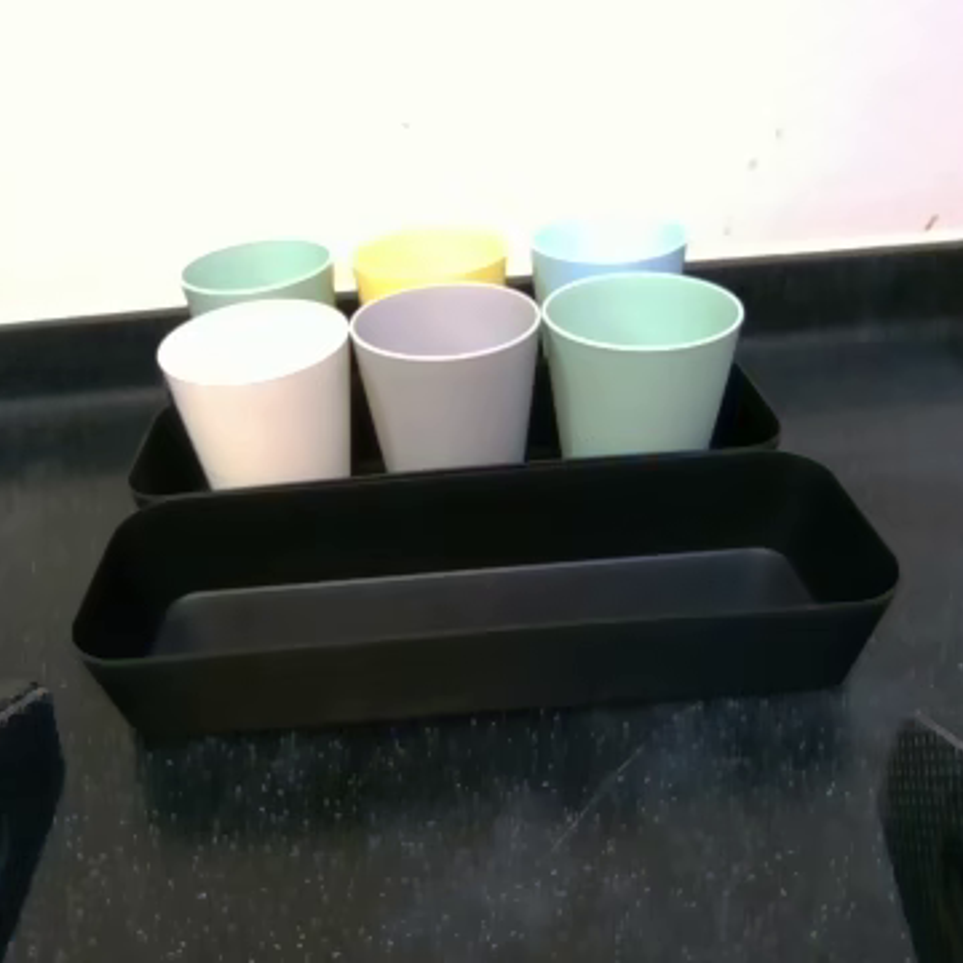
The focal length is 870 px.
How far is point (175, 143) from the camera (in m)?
0.447
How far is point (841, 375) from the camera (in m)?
0.454
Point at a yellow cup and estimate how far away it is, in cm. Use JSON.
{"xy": [464, 244], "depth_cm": 43.2}
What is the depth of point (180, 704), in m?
0.272
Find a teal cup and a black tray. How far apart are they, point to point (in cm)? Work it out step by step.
Teal cup: at (632, 357), depth ≈ 31.1 cm
Black tray: at (613, 579), depth ≈ 33.4 cm
Gap in the image plane ≈ 8.2 cm
Depth gap = 33.4 - 31.1 = 2.3 cm
Distance = √(gap in the image plane² + depth gap²) = √(8.2² + 2.3²) = 8.5 cm
